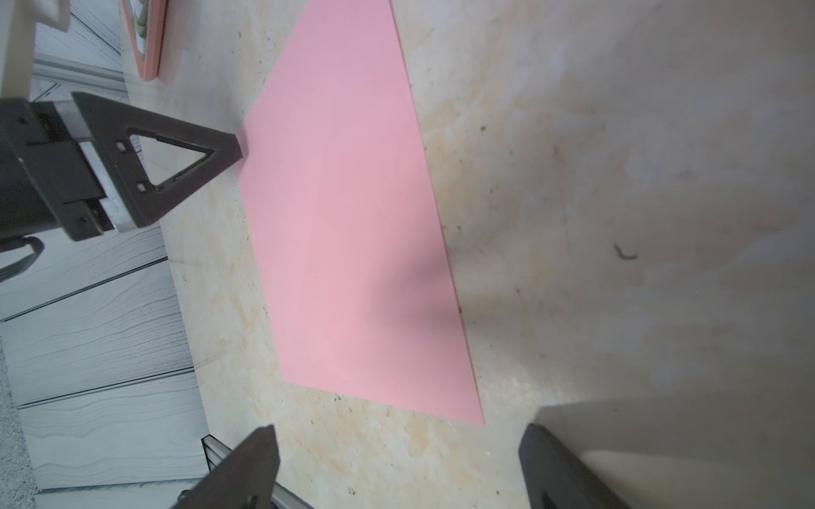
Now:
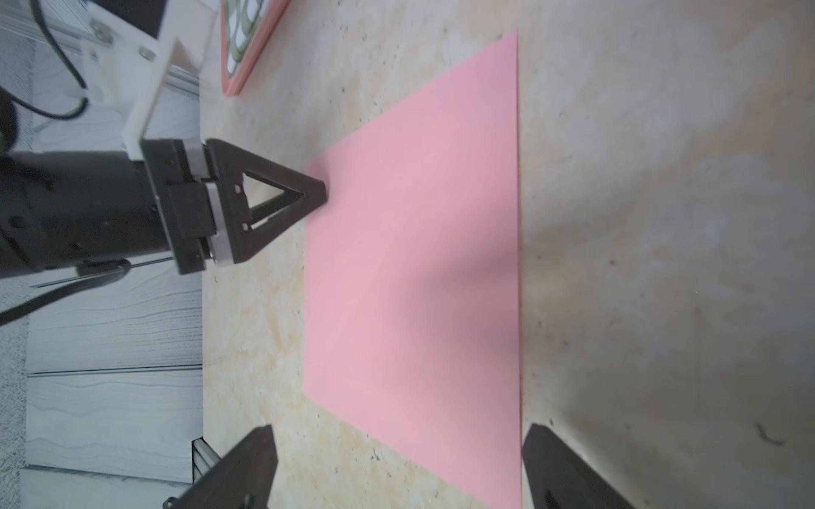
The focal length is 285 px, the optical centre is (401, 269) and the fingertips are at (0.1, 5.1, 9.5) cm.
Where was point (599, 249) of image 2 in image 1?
[471, 118]
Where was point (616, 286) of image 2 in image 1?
[489, 152]
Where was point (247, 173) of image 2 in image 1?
[136, 131]
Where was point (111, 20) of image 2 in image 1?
out of view
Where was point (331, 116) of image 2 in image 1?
[236, 68]
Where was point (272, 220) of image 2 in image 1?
[179, 181]
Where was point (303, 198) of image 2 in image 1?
[215, 154]
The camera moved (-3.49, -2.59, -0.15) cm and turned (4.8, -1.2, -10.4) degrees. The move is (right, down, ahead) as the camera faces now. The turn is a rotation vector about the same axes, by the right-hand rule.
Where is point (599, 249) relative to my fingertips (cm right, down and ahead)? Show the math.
In image 1: (471, 118)
Lens distortion: small
With the camera's turn undone = (471, 118) rotated by (-4.8, 1.2, 10.4) degrees = (498, 161)
Shift in x = 498 − 599 = -101 px
Pixels from centre = 498 − 401 = 97 px
Depth = (focal length × move right − pixels from centre × move ahead) ÷ shift = (285 × (-3.49) − 97 × (-0.15)) ÷ (-101) = (-994.65 − (-14.55)) ÷ (-101) = -980.1 ÷ (-101) = 9.7 cm
Right of the camera = (x − centre x) × depth ÷ focal length = (599 − 401) × 9.7 ÷ 285 = 6.7 cm
Down from the camera = (y − centre y) × depth ÷ focal length = (249 − 269) × 9.7 ÷ 285 = -0.7 cm
From the fingertips = (right, down, depth) − fingertips = (6.7, -0.7, 9.7) − (0.1, 5.1, 9.5) = (6.6, -5.8, 0.2) cm
Is that point where the fingertips would close? no
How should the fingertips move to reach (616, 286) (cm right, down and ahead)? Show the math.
In image 1: (489, 152)
Lens distortion: small
With the camera's turn undone = (489, 152) rotated by (-4.8, 1.2, 10.4) degrees = (510, 196)
Shift in x = 510 − 616 = -106 px
Pixels from centre = 510 − 401 = 109 px
Depth = (focal length × move right − pixels from centre × move ahead) ÷ shift = (285 × (-3.49) − 109 × (-0.15)) ÷ (-106) = (-994.65 − (-16.35)) ÷ (-106) = -978.3 ÷ (-106) = 9.2 cm
Right of the camera = (x − centre x) × depth ÷ focal length = (616 − 401) × 9.2 ÷ 285 = 6.9 cm
Down from the camera = (y − centre y) × depth ÷ focal length = (286 − 269) × 9.2 ÷ 285 = 0.5 cm
From the fingertips = (right, down, depth) − fingertips = (6.9, 0.5, 9.2) − (0.1, 5.1, 9.5) = (6.8, -4.6, -0.3) cm
Is that point where the fingertips would close? no
